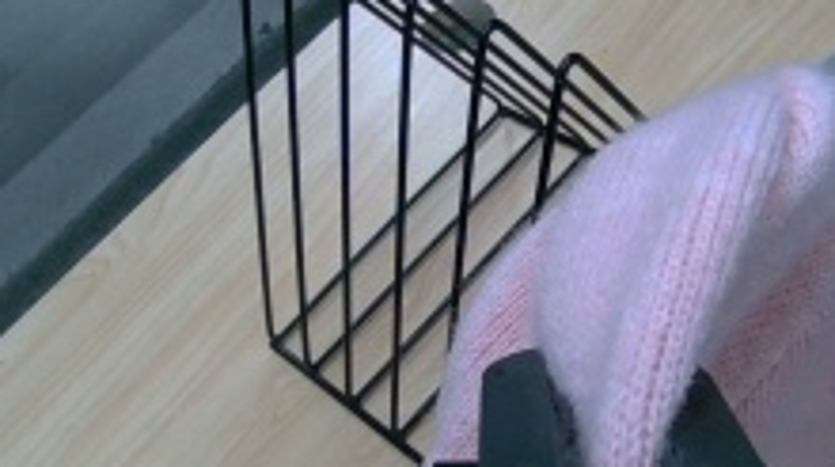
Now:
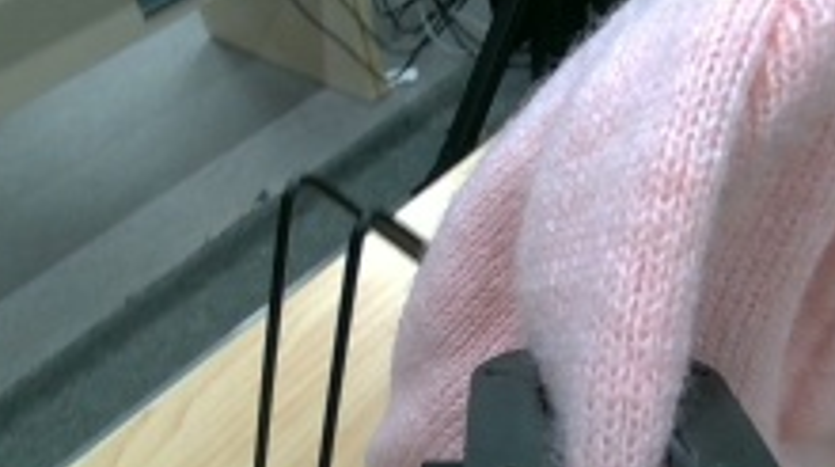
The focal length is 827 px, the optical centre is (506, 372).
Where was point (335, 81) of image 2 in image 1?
out of view
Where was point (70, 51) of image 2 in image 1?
out of view
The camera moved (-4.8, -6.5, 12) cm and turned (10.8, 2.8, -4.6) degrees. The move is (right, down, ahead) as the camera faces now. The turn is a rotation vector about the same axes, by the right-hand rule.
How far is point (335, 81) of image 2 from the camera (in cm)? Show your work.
Same point in image 1: out of view, so can't triangulate
Depth: about 168.7 cm
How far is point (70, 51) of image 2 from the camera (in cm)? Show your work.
Same point in image 1: out of view, so can't triangulate
Depth: about 118.0 cm
